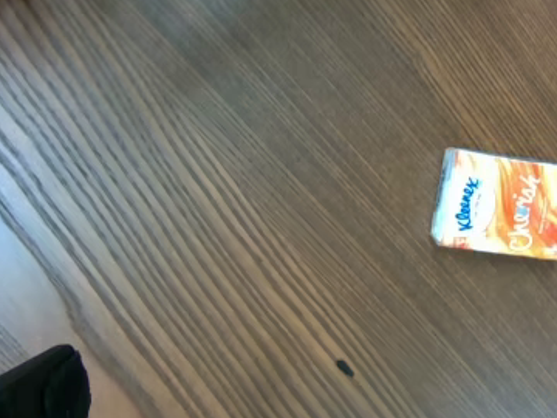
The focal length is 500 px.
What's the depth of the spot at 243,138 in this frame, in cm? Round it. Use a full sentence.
In camera coordinates, the spot at 243,138 has a depth of 28 cm.
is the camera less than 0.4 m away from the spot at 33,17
yes
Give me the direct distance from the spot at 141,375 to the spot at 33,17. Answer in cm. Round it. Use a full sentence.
Measured point to point, the spot at 141,375 and the spot at 33,17 are 20 cm apart.
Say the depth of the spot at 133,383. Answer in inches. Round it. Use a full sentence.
The estimated depth of the spot at 133,383 from the camera is 12 in.
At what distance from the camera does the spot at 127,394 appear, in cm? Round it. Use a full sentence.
The depth of the spot at 127,394 is 30 cm.
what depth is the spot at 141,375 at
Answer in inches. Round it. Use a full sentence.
Seen from the camera, the spot at 141,375 lies at a depth of 12 in.
